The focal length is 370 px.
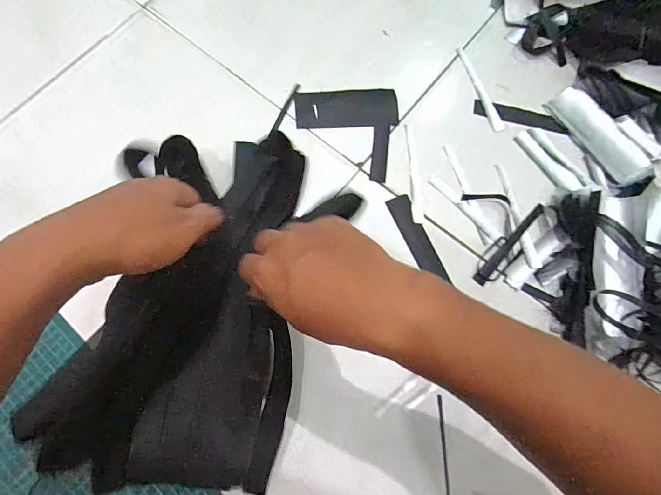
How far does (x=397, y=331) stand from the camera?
0.717 feet

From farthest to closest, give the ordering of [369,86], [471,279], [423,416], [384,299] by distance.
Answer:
[369,86] > [471,279] > [423,416] > [384,299]

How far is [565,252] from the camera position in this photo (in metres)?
0.482

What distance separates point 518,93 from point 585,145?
4.41 inches

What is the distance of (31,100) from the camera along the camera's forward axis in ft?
1.516

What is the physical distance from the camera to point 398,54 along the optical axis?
0.551 metres

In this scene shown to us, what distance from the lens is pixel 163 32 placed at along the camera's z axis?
50.1 centimetres

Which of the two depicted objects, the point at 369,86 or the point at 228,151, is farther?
the point at 369,86

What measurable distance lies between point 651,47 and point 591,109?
4.72 inches

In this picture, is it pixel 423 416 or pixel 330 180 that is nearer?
pixel 423 416

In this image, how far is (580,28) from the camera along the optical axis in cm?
56.5

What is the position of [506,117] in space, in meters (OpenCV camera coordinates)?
(0.237, -0.177, 0.532)

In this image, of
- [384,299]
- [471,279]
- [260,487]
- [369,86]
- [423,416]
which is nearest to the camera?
[384,299]

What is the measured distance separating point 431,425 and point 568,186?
0.353 metres

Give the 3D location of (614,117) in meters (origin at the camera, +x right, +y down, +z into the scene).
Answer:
(0.382, -0.177, 0.545)

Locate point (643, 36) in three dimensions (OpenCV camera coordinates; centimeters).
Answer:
(41.8, -28.5, 54.4)

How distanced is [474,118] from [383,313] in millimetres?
405

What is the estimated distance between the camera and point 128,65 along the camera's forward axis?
484mm

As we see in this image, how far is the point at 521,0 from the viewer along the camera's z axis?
0.585 m

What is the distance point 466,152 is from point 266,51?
313 millimetres

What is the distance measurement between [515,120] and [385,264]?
1.361 ft

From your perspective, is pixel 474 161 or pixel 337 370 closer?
pixel 337 370

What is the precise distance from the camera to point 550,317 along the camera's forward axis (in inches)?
18.23
